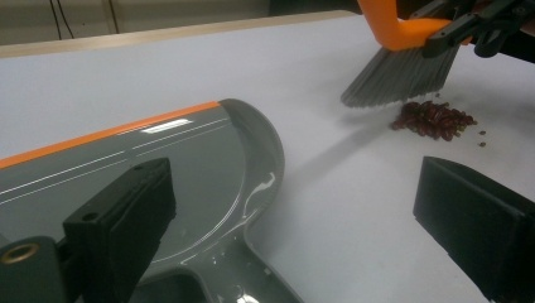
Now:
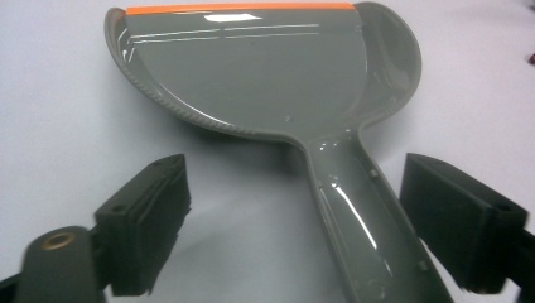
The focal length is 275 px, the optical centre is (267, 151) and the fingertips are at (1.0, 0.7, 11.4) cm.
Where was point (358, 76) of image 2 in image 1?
[239, 169]
